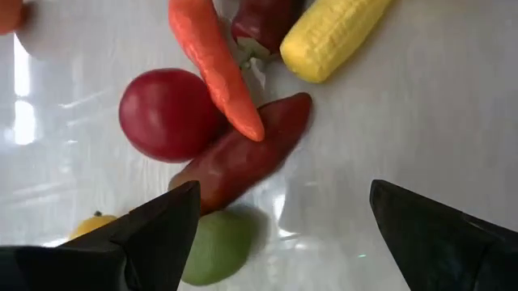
### How much up-down offset separates the corn from the TCP's approach line in the tool frame? A rough figure will do. Spell it out.
Up seven centimetres.

### Estimate how far the corn sits to the left or right of the gripper tips. A rough figure will do. Spell it out.
Right three centimetres.

### If I want the fingers aimed exactly at the smooth round green lime, how do I shift them without going forward? A rough figure will do. Spell it out.
Left four centimetres / down six centimetres.

### Give the lateral move that would center the gripper on the red fruit @ column 171, row 120. A rough figure will do. Spell it out.
Left seven centimetres.

### what's the forward distance to the red fruit @ column 171, row 120 from the fingertips along the gripper's axis
A rough figure will do. Spell it out.
Seven centimetres.

### Robot, how far forward along the approach axis is the smooth round green lime from your fingertips? A rough figure will do. Spell it out.
Four centimetres.

